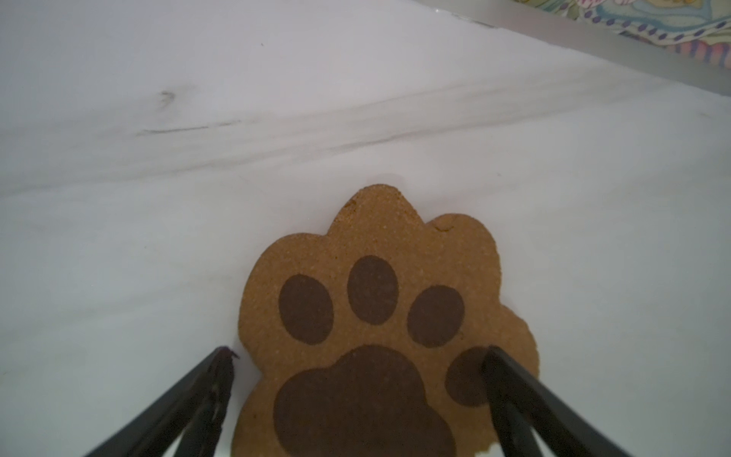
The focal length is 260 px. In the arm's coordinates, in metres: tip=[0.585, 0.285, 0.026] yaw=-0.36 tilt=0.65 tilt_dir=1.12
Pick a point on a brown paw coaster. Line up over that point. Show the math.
Brown paw coaster: pixel (374, 315)
Spot straight below the gripper: (352, 358)
Gap right in the picture ≈ 0.008 m
Gap up in the picture ≈ 0.015 m
Picture right, in the arm's axes = (cos(yaw), sin(yaw)) = (cos(-0.36), sin(-0.36)) = (0.936, -0.352)
Picture up, in the arm's axes = (-sin(yaw), cos(yaw)) = (0.352, 0.936)
Move = gap right × picture right + gap up × picture up = 0.008 × (0.936, -0.352) + 0.015 × (0.352, 0.936) = (0.013, 0.011) m
Goal = tip + move = (0.585, 0.285) + (0.013, 0.011) = (0.598, 0.296) m
Distance to move = √(0.013² + 0.011²) = 0.017 m
Lined up before the move (within 0.02 m)? 0.017 < 0.02, so yes
